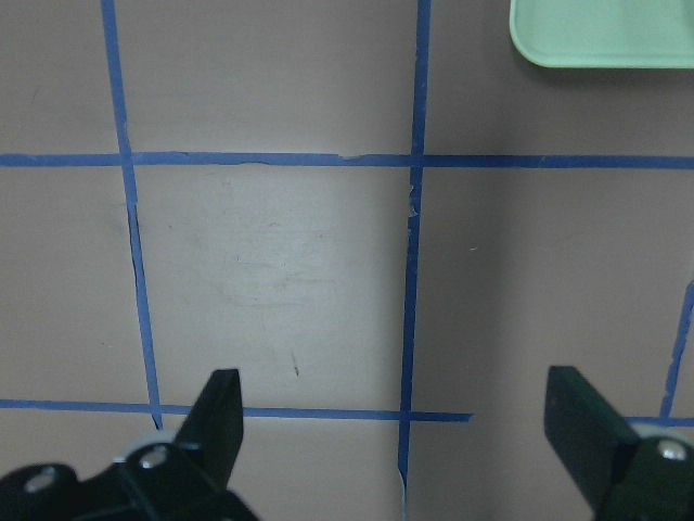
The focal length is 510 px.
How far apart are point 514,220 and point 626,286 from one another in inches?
4.52

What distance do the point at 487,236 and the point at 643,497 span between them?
357mm

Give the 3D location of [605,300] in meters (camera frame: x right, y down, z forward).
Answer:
(0.216, 0.036, 0.439)

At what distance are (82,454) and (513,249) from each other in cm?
45.8

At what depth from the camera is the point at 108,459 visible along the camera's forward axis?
503mm

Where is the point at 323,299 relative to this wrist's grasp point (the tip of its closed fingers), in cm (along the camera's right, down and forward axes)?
(-4.0, -0.3, 28.6)

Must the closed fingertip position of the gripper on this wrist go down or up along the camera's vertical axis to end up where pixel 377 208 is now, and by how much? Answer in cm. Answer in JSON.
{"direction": "up", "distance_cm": 8.0}

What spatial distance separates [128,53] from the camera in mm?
395

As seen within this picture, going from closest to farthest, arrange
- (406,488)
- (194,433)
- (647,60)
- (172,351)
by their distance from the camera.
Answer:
(194,433) → (647,60) → (172,351) → (406,488)

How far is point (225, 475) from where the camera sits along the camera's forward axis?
0.411 feet

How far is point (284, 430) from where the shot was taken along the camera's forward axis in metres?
0.48

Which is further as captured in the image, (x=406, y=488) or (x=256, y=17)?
(x=406, y=488)

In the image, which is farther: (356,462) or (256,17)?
(356,462)

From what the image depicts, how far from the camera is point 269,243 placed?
1.422 ft

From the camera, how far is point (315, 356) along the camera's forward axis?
18.18 inches

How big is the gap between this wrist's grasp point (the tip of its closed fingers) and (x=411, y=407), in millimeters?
333

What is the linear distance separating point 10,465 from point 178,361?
221 mm

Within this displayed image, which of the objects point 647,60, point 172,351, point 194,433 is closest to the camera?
point 194,433

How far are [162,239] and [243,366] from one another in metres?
0.14

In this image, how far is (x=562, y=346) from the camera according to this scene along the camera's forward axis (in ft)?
1.49

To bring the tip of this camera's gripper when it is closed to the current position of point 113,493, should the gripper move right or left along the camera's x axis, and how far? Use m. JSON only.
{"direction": "left", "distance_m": 0.057}

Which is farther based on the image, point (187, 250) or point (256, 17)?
point (187, 250)

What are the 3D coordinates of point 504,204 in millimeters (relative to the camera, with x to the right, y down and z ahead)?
(123, -45, 419)

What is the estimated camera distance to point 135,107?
407 millimetres

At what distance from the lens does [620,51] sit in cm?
38.3

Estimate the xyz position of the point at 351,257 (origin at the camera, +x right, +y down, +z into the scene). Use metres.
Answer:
(-0.003, -0.001, 0.435)

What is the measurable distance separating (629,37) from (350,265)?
0.28 meters
